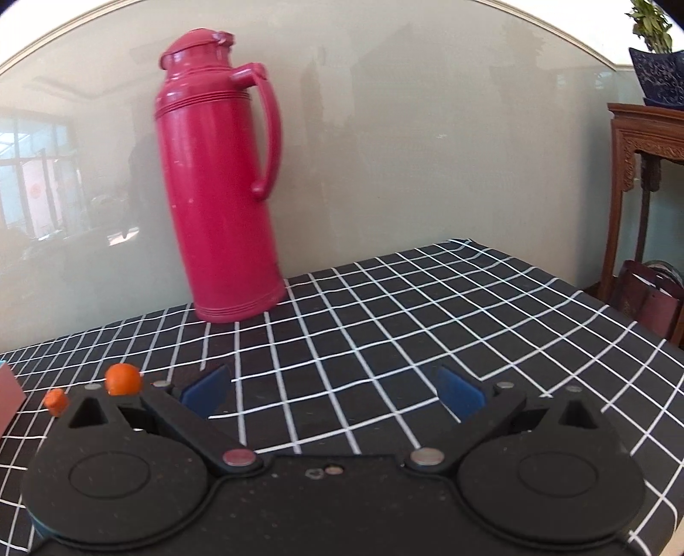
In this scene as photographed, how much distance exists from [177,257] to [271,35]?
0.38m

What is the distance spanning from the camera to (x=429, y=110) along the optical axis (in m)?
0.48

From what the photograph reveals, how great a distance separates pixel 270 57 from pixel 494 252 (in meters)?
0.47

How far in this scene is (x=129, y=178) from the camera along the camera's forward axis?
391 mm

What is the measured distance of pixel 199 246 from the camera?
0.36 m

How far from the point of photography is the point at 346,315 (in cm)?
37.0

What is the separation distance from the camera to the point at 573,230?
692 mm

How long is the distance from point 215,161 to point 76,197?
0.28 metres

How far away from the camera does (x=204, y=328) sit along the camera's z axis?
0.38m

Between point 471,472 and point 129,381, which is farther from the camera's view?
point 129,381

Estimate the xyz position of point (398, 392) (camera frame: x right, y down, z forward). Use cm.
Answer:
(5.1, 8.1, 24.4)

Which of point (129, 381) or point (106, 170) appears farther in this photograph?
point (106, 170)

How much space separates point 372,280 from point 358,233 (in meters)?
0.12

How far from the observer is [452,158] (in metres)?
0.53

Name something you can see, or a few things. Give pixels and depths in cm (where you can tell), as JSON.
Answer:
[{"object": "black checked tablecloth", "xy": [384, 316], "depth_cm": 35.6}, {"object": "tall red thermos", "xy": [218, 192], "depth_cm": 33.7}, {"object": "red bag", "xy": [650, 299]}, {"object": "carved wooden stand", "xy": [646, 170]}]

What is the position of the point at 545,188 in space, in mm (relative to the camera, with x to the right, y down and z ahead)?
(503, -245, 615)

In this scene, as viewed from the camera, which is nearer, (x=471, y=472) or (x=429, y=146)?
(x=471, y=472)

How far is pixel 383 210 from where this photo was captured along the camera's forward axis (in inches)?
20.67
